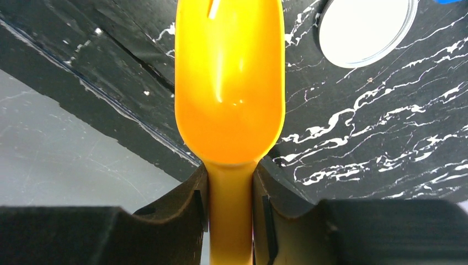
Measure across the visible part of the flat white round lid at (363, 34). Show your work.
Physical size ≈ 8.4 cm
Endpoints: (318, 34), (406, 34)
Size in the image = 406 − 318 = 88 px
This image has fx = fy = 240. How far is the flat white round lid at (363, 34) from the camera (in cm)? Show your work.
Depth = focal length × physical size / size in the image = 240 × 8.4 / 88 = 22.9 cm
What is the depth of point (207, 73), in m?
0.144
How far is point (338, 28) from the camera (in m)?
0.227
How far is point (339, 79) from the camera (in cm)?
27.3
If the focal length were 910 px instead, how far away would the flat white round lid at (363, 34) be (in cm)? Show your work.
Depth = focal length × physical size / size in the image = 910 × 8.4 / 88 = 86.9 cm
